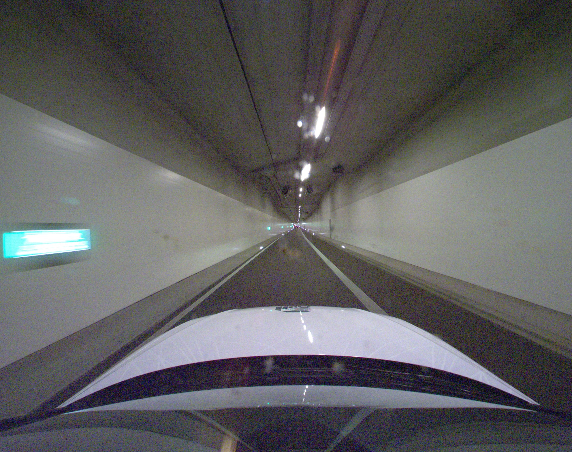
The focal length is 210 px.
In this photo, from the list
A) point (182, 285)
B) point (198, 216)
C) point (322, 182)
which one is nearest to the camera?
point (182, 285)

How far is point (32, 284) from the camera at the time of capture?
8.53ft

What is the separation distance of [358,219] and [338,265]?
6945 millimetres

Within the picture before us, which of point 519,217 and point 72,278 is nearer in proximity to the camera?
point 72,278

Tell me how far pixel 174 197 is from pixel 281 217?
44539mm

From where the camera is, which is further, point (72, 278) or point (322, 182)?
point (322, 182)

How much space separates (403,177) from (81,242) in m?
9.12

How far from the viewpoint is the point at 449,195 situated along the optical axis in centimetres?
582

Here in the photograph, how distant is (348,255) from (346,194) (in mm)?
7468

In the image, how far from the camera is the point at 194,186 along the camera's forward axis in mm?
7094

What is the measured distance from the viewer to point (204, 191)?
7911 millimetres

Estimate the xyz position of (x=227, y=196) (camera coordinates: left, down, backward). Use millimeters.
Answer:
(3144, -1411, -10709)

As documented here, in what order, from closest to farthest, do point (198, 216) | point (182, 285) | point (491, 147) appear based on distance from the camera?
point (491, 147) → point (182, 285) → point (198, 216)

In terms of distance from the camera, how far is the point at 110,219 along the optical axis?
378 cm

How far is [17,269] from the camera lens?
2.47m

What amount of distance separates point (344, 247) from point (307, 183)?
10.6 metres

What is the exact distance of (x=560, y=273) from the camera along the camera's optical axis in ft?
11.4

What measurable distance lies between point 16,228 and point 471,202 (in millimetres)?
7975

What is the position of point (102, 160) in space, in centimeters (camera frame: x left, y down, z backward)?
(322, -109, -367)

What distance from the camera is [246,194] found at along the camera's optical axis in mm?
15254

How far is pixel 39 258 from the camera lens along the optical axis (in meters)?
2.68

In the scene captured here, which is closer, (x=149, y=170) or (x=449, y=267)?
(x=149, y=170)

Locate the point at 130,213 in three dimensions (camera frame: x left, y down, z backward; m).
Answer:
(3.17, -0.23, -4.24)
